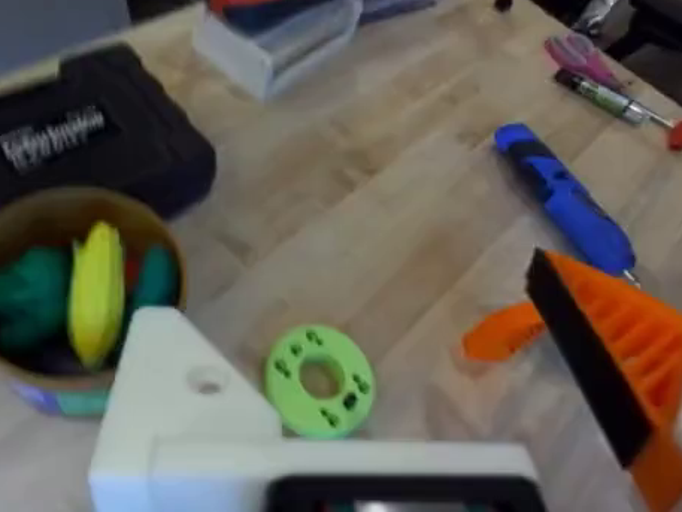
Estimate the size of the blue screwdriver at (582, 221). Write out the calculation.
Actual size ≈ 22.0 cm
Edges: (501, 129), (636, 282)
Size in pixels = sqrt((636 - 501)^2 + (282 - 129)^2) = 204 px
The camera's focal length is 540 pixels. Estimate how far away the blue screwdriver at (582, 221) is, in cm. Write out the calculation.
Depth = focal length * actual size / size in pixels = 540 * 22.0 / 204 = 58.2 cm
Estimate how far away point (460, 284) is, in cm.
53.2
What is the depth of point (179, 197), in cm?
48.1
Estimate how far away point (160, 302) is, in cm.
36.3
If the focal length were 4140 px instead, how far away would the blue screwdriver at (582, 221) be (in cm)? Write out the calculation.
Depth = focal length * actual size / size in pixels = 4140 * 22.0 / 204 = 446.5 cm
